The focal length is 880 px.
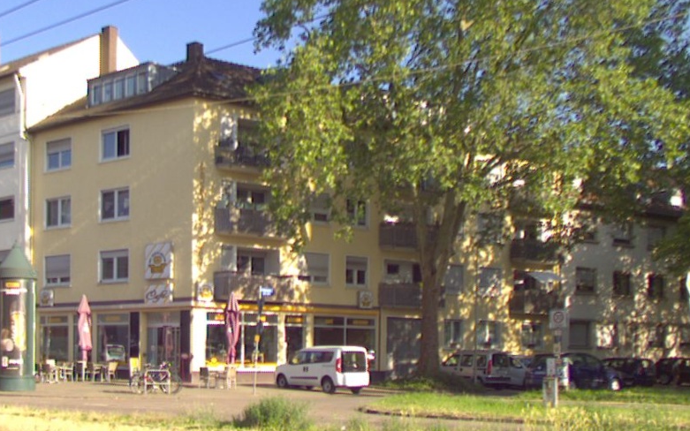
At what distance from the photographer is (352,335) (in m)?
46.3

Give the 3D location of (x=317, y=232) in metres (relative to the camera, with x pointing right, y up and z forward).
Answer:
(-1.34, -0.78, 42.82)

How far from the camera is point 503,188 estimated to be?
149ft

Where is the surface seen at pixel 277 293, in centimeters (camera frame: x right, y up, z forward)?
(-300, -337, 3981)

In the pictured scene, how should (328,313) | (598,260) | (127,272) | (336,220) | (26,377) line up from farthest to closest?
1. (598,260)
2. (328,313)
3. (127,272)
4. (336,220)
5. (26,377)

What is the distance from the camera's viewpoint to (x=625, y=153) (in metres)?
33.9

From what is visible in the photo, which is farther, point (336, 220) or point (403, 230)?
point (403, 230)

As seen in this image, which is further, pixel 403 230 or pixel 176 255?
pixel 403 230

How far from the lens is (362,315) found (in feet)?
144

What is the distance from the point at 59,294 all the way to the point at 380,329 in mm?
16104

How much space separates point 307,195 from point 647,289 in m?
31.5

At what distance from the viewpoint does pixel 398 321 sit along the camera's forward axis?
46.2 meters

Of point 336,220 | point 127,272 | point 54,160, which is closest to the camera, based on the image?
point 336,220

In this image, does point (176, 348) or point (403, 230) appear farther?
point (403, 230)

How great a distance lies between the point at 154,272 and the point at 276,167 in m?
7.10

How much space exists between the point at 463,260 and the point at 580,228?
6254 mm

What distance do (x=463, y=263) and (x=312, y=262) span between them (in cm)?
1029

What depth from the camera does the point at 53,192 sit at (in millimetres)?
43012

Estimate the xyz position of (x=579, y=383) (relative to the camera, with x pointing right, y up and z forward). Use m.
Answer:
(8.26, -5.95, 33.26)

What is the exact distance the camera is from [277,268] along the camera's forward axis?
41178 millimetres

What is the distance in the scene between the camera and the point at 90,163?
41845 mm

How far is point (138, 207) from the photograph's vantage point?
40.0 metres

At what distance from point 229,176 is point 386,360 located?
12.6 metres
